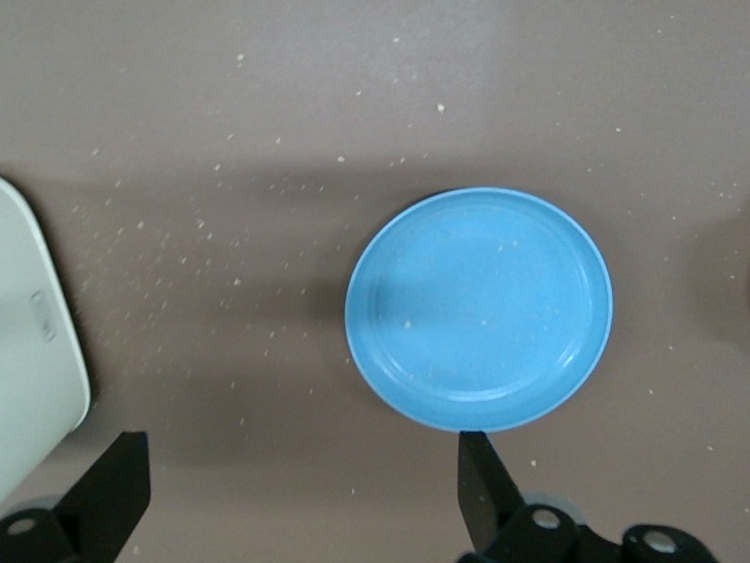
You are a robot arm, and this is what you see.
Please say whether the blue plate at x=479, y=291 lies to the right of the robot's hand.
yes
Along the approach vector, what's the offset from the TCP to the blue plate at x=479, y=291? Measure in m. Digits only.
0.242
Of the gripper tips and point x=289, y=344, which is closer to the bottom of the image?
the gripper tips
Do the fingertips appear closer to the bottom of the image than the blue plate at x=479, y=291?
yes
